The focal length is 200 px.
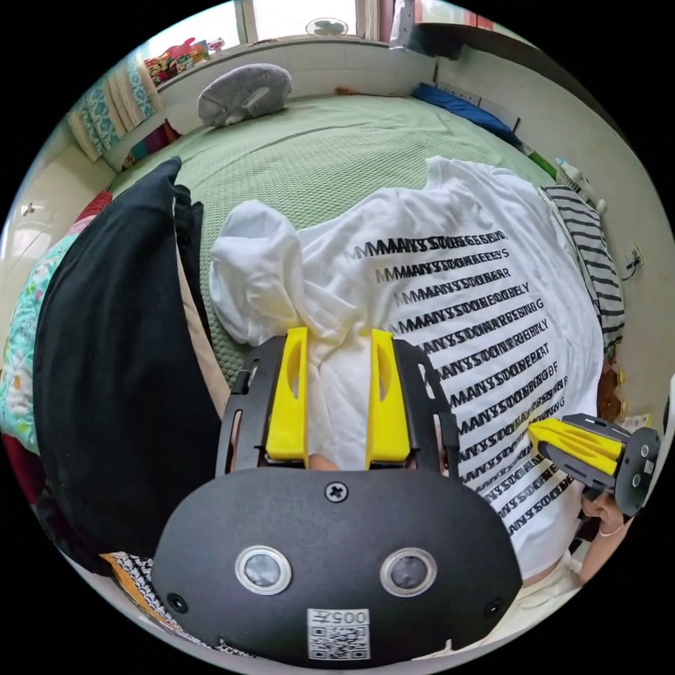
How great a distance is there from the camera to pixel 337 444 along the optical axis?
0.17 metres

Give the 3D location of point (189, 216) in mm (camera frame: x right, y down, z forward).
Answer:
(-226, -189, 209)

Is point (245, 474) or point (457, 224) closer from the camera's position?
point (245, 474)

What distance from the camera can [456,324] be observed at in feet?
0.62

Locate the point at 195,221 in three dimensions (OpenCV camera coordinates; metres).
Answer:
(-0.231, -0.192, 0.231)

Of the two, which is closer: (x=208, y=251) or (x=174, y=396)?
(x=174, y=396)

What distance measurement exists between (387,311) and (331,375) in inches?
3.32

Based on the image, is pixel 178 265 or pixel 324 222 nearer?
pixel 178 265

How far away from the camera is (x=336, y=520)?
0.04 meters

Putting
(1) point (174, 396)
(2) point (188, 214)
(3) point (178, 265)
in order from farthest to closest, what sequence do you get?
(2) point (188, 214) → (3) point (178, 265) → (1) point (174, 396)

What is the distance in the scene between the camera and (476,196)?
24.2 centimetres

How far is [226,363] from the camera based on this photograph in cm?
19.5

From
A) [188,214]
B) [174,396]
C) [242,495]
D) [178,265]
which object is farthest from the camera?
[188,214]

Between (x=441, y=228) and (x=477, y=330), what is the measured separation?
0.461 feet

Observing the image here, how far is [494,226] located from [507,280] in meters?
0.11

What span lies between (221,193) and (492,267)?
0.47 metres

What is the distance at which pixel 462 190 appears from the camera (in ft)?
0.79

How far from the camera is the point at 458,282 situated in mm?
202

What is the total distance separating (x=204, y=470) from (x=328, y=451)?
4.29 inches

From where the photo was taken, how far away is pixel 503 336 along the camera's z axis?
7.41 inches

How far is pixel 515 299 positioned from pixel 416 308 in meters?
0.16

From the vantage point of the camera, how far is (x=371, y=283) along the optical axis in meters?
0.19

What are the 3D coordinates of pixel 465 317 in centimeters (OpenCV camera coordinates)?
(13.9, -2.7, 19.3)
